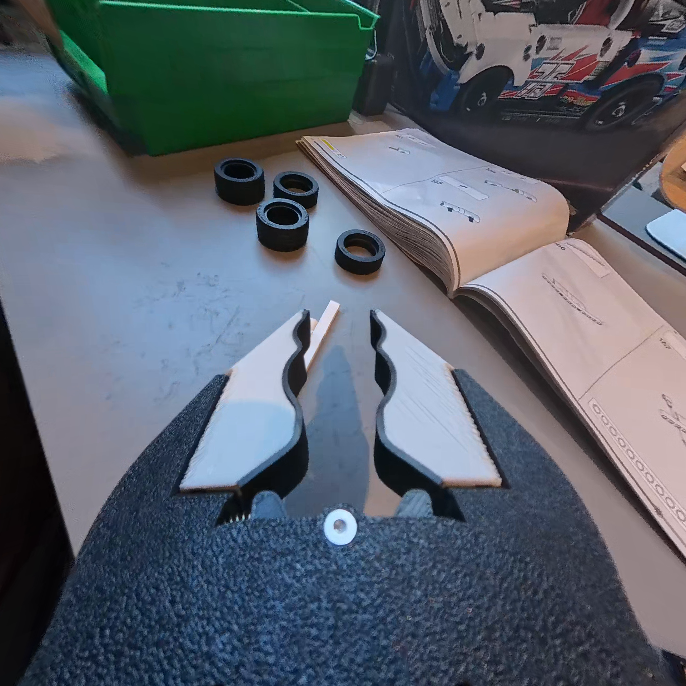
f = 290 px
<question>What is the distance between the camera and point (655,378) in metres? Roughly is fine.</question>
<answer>0.24 m.</answer>
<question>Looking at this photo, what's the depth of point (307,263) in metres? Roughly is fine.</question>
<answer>0.24 m.</answer>
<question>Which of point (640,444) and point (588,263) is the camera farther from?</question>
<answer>Point (588,263).</answer>
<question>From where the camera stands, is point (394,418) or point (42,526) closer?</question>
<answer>Point (394,418).</answer>
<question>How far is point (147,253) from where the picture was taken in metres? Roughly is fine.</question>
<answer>0.22 m.</answer>
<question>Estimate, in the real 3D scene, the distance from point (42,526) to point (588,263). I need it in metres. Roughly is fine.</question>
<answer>0.52 m.</answer>
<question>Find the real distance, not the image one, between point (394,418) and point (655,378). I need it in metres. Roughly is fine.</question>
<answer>0.29 m.</answer>
